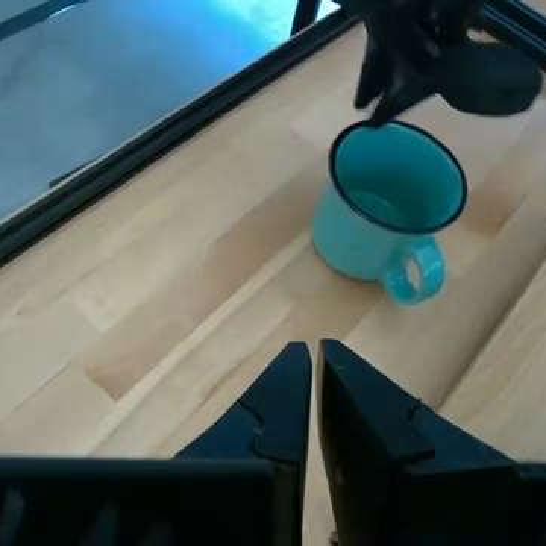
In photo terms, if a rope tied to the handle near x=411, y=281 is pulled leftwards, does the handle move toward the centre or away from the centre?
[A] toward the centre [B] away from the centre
A

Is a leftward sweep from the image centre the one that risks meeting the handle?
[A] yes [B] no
B

